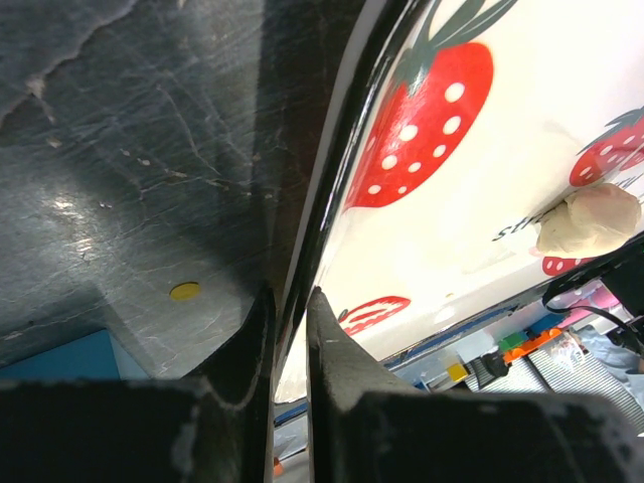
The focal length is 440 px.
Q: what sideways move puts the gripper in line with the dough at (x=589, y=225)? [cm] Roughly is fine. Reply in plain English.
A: Maybe 14 centimetres right.
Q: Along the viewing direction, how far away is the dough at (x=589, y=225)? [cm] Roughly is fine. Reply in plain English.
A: The depth is 20 centimetres.
